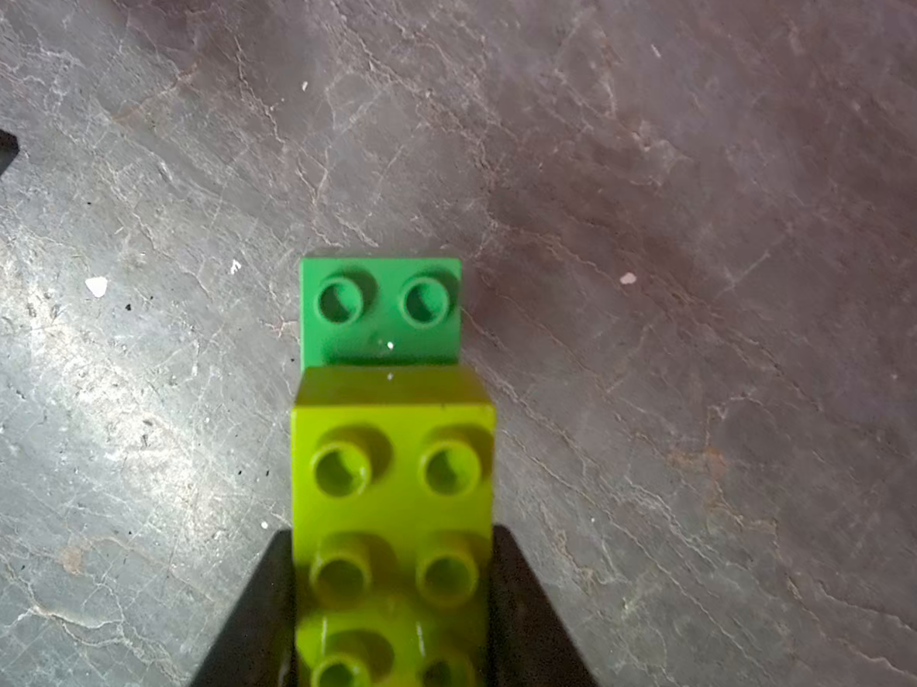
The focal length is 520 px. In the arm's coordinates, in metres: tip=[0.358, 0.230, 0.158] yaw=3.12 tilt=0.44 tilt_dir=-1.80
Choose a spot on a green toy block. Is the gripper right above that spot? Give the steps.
Green toy block: at (382, 307)
Going straight down, the gripper lands at: (385, 567)
Offset right in the picture: about 0.000 m
Offset up in the picture: about 0.044 m
Picture right, in the arm's axes = (cos(yaw), sin(yaw)) = (cos(3.12), sin(3.12)) = (-1.000, 0.022)
Picture up, in the arm's axes = (-sin(yaw), cos(yaw)) = (-0.022, -1.000)
Move = offset right * picture right + offset up * picture up = 0.000 * (-1.000, 0.022) + 0.044 * (-0.022, -1.000) = (-0.001, -0.044) m
New position = tip + move = (0.358, 0.230) + (-0.001, -0.044) = (0.357, 0.186) m
Length of the move = sqrt((-0.001)^2 + (-0.044)^2) = 0.044 m
Lined up (within 0.02 m)? 0.044 >= 0.02, so no
